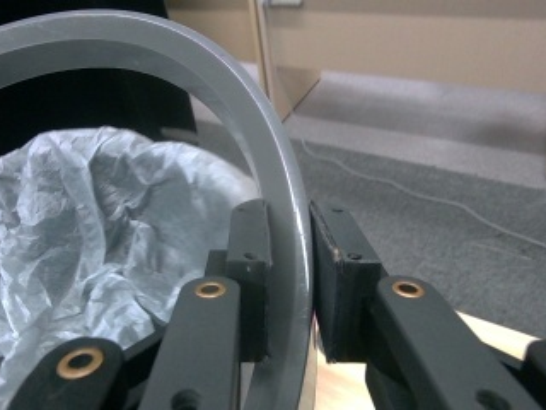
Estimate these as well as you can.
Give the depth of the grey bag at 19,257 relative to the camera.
22.1 centimetres
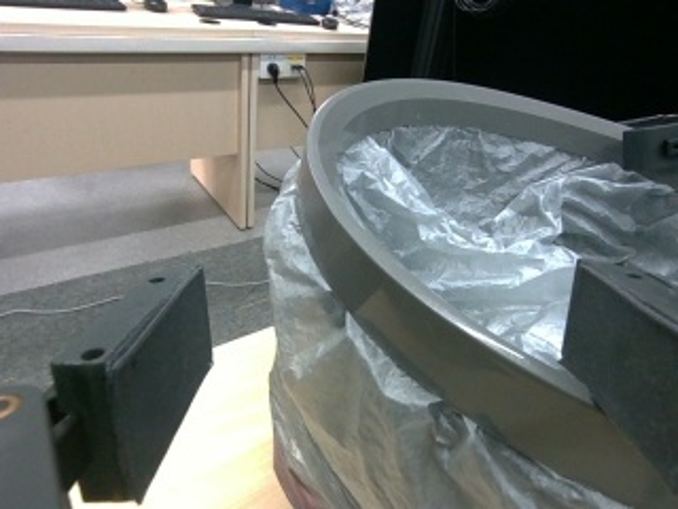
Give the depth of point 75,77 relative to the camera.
125.8 centimetres
